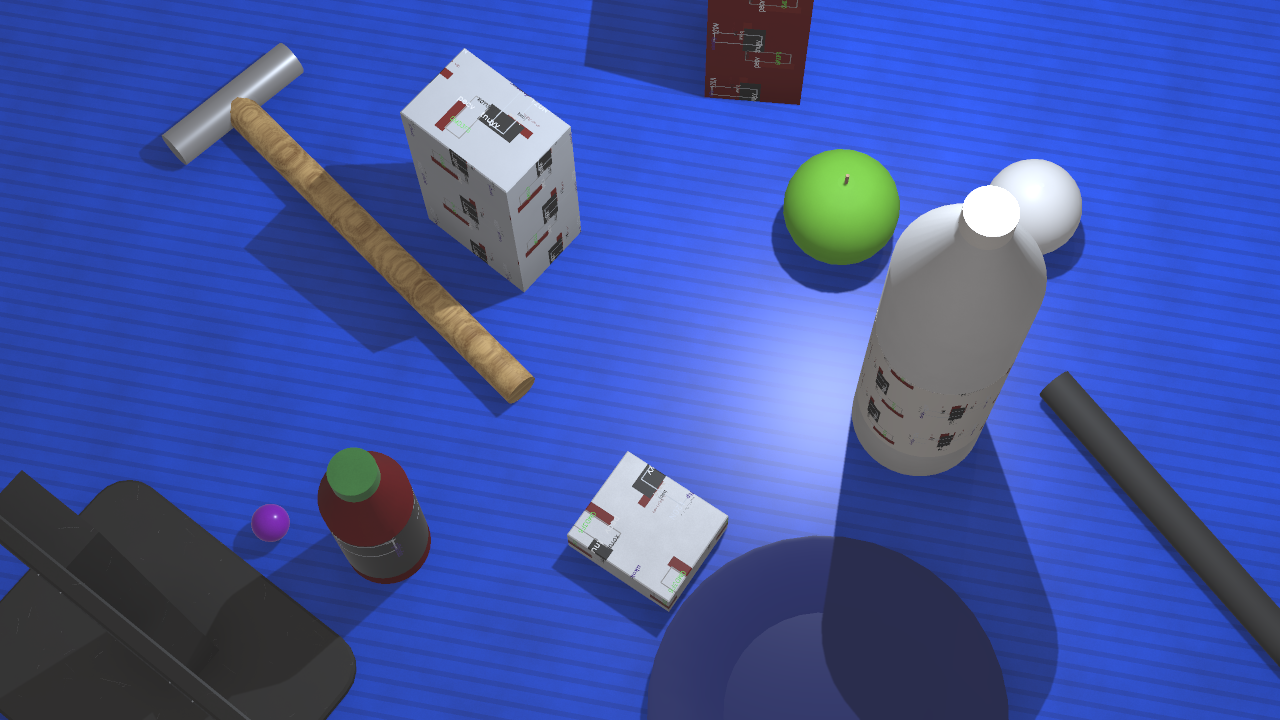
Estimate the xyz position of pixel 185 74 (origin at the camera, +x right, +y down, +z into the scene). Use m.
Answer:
(-0.337, -0.211, 1.354)

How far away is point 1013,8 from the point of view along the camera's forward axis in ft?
4.477

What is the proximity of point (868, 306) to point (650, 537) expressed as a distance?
0.233m

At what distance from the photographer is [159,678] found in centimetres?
117.6

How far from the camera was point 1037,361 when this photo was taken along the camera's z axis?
1259 mm

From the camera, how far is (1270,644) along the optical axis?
1.164 meters

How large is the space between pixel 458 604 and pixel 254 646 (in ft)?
0.439

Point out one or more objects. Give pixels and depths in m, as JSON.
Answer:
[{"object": "hammer", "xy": [341, 210], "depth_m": 1.282}]

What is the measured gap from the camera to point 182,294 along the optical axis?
128.7 cm

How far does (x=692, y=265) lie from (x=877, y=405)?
0.650ft

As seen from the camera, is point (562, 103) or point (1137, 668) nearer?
point (1137, 668)

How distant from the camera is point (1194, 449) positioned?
4.049 feet

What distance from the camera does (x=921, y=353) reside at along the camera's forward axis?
104.5 cm

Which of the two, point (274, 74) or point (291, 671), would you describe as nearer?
point (291, 671)

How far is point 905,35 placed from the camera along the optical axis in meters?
1.357

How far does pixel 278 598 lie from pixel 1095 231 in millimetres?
620

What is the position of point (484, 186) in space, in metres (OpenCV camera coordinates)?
(-0.099, -0.110, 1.161)
